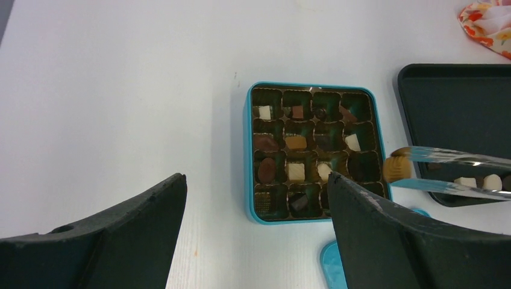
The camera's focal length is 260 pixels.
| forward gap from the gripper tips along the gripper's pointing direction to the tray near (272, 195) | 7.9 cm. |
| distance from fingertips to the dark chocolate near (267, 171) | 19.5 cm. |
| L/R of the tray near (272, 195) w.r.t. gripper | Right. |
